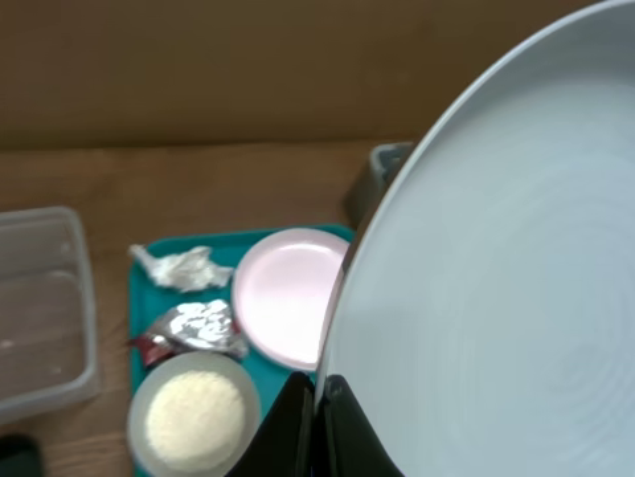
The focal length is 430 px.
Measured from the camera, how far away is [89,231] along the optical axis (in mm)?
531

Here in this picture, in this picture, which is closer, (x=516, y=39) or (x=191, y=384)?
(x=191, y=384)

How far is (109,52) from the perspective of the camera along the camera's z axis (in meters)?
0.49

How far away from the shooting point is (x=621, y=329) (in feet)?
0.47

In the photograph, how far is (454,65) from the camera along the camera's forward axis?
624 millimetres

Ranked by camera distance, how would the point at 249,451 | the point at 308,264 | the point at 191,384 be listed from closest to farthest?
the point at 249,451 → the point at 191,384 → the point at 308,264

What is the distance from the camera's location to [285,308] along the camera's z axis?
1.725ft

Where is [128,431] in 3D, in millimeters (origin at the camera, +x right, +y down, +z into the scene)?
(-171, 175, 387)

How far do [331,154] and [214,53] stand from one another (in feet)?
0.79

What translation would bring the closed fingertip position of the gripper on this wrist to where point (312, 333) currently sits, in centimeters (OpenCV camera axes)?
(-0.4, 8.0, 42.2)

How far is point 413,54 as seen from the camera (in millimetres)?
591

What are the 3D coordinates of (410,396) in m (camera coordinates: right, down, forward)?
(0.025, 0.043, 0.117)

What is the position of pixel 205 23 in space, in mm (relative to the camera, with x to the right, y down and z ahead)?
(-127, -244, 486)

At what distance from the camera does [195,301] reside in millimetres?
505

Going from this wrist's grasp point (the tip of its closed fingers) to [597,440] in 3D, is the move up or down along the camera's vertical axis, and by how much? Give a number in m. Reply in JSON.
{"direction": "down", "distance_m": 0.036}

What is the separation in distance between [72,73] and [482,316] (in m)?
0.55

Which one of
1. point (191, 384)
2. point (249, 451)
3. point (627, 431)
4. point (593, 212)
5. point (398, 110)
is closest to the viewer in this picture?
point (249, 451)

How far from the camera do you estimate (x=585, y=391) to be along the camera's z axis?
0.14 m

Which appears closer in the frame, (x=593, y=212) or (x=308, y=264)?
(x=593, y=212)

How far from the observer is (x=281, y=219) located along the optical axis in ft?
1.98

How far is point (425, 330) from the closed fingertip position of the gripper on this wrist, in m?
0.04

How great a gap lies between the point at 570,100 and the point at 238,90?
512mm

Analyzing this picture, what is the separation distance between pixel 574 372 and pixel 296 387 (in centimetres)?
10.7

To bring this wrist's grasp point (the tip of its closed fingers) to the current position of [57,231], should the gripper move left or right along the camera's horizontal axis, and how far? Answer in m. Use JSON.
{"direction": "left", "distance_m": 0.263}

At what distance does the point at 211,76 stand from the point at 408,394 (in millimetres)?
522

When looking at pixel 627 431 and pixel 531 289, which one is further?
pixel 627 431

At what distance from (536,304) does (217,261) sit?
1.482 ft
